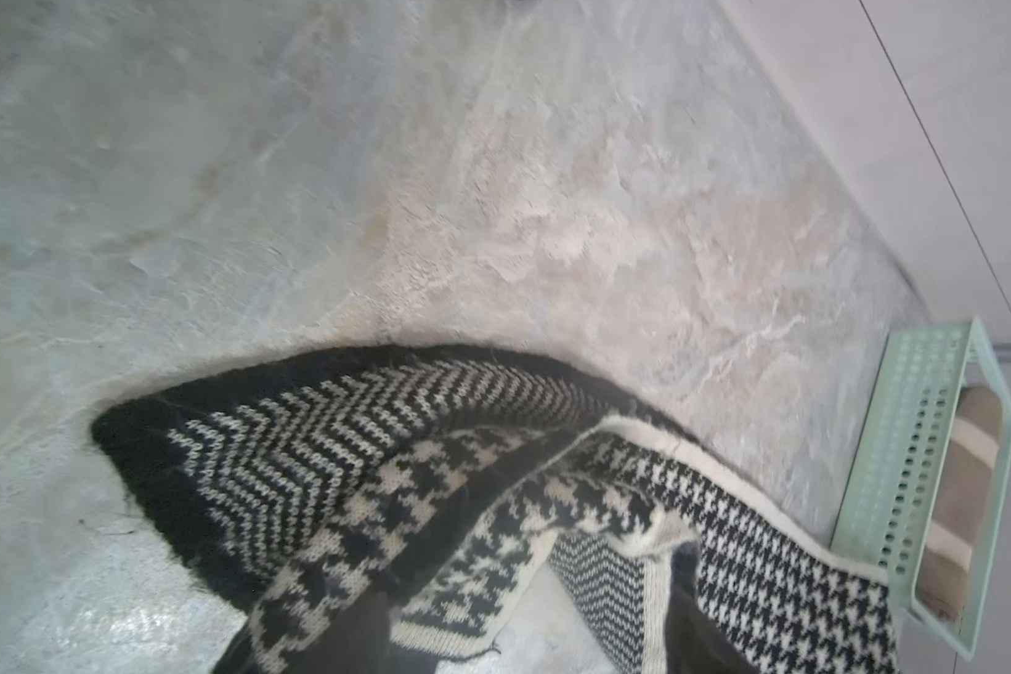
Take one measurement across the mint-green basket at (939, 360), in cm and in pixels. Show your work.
True size ≈ 31.7 cm
Opposite edges: (901, 606), (954, 324)
Size in the image = sqrt((954 - 901)^2 + (606 - 324)^2) = 287 px
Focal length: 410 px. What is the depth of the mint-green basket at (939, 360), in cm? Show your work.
Distance = focal length * true size / size in the image = 410 * 31.7 / 287 = 45.3 cm
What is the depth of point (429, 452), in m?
0.202
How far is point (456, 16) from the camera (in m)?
0.249
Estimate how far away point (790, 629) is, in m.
0.429
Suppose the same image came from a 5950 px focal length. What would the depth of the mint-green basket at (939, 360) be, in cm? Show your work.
Distance = focal length * true size / size in the image = 5950 * 31.7 / 287 = 657.2 cm
